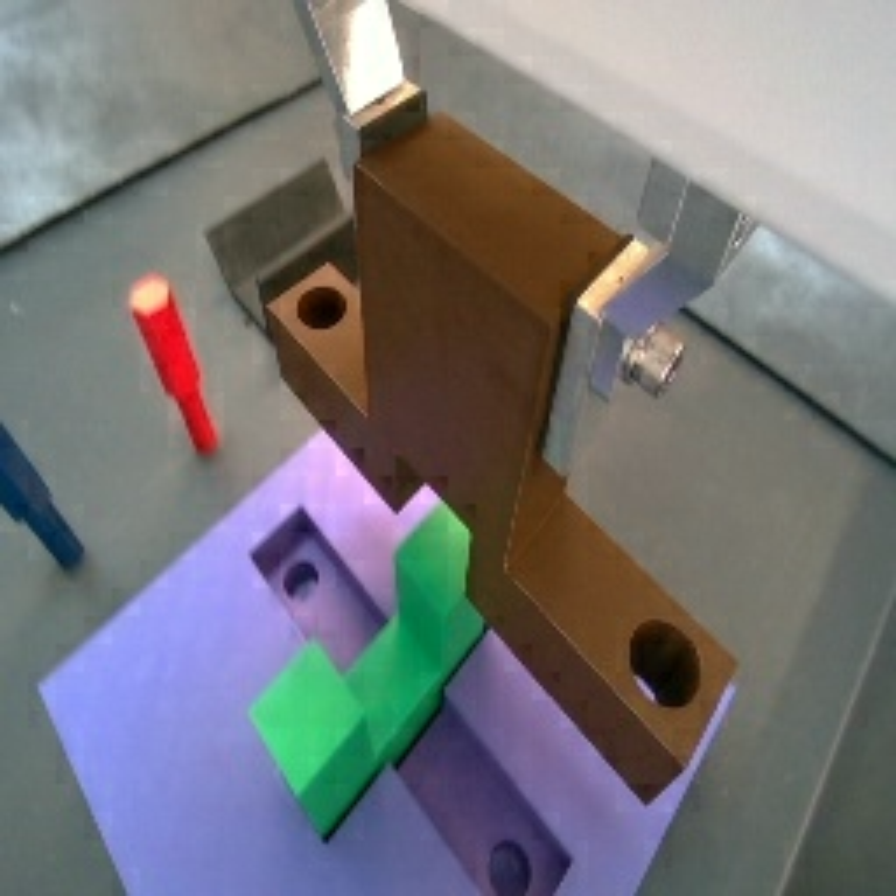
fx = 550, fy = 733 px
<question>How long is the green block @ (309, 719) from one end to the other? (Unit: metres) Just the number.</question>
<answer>0.058</answer>
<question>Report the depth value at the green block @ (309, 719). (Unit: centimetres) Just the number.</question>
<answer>19.2</answer>
